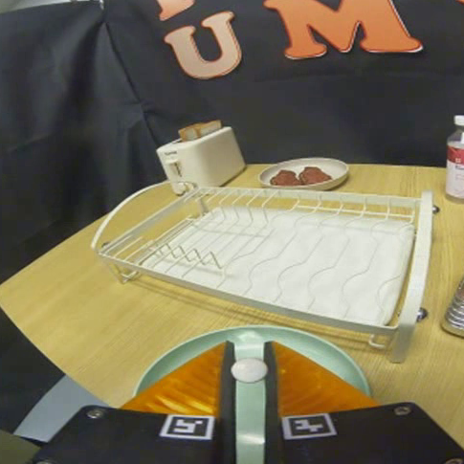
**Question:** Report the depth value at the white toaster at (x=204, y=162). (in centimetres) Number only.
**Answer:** 68.1

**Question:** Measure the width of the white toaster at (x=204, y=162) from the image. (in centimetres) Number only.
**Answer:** 12.6

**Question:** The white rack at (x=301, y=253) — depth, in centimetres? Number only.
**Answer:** 39.6

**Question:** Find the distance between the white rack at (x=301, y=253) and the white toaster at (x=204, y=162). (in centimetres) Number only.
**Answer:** 39.9

